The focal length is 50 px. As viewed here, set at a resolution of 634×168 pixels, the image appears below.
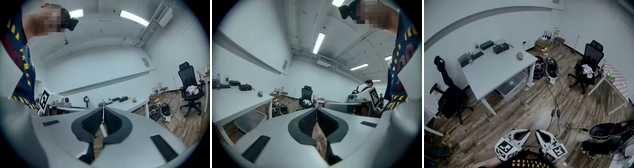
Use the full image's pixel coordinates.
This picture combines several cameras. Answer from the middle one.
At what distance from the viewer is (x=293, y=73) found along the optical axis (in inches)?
122.50

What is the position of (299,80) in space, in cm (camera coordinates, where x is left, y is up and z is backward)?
(113.7, 28.6, -321.7)

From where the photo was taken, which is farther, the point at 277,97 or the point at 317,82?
the point at 317,82

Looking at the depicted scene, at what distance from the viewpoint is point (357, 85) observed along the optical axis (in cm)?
464.0

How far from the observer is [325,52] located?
275.3 centimetres

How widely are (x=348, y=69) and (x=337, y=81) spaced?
1591mm

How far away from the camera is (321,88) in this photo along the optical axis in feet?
11.792

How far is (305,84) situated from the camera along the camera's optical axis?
130.24 inches

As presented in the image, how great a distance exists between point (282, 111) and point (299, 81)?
2154mm

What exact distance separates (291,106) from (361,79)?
6811mm

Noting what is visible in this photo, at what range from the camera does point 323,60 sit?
2.833m

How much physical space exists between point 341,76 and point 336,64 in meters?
1.216

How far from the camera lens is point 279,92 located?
2208mm

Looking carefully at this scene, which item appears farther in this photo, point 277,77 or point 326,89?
point 326,89

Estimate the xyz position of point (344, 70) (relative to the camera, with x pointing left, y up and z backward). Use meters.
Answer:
(-2.342, 1.195, -3.785)

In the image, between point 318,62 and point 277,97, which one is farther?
point 318,62

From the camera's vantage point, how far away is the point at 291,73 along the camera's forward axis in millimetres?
3085
